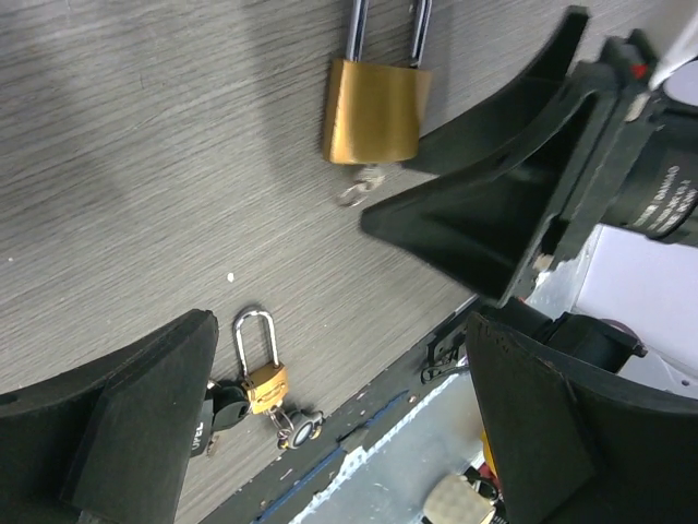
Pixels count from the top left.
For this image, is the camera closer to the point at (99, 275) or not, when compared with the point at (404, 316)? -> yes
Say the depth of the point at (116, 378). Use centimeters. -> 8.7 centimetres
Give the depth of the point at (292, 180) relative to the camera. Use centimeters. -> 22.8 centimetres
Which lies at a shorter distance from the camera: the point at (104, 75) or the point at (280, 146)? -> the point at (104, 75)
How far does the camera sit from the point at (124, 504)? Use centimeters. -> 8.7 centimetres
